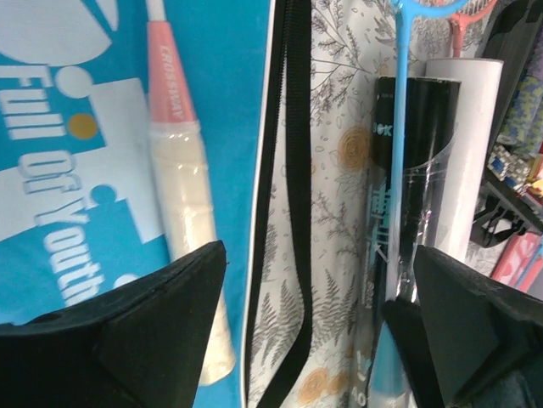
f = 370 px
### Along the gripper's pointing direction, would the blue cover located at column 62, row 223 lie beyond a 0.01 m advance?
Yep

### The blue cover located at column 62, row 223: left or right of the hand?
left

